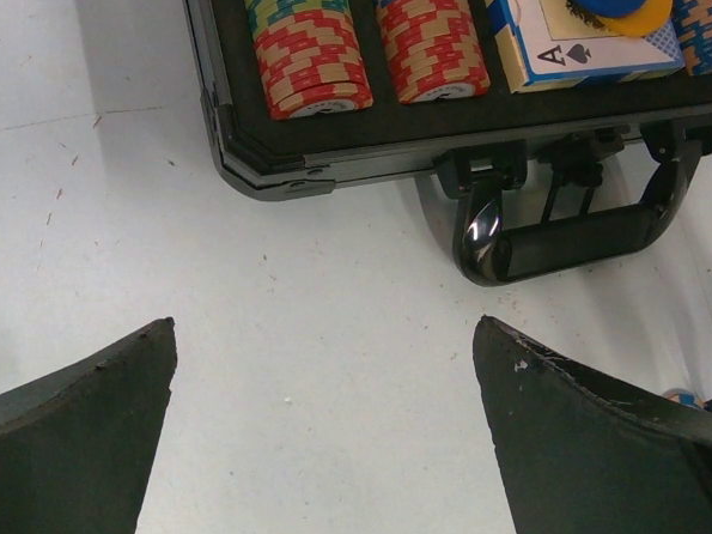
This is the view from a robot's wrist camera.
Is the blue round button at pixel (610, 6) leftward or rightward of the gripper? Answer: right
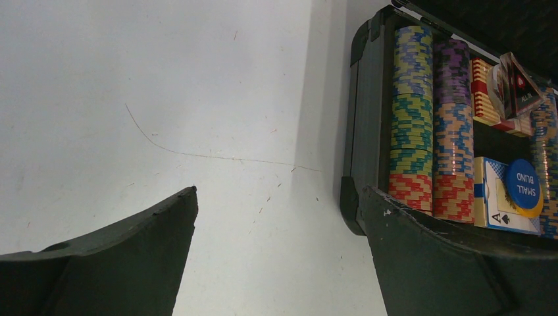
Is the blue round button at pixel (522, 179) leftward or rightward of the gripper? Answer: right
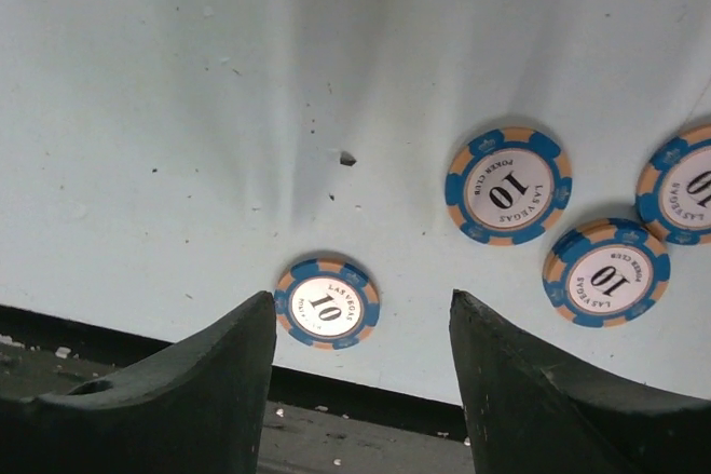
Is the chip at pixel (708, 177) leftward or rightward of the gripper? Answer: right
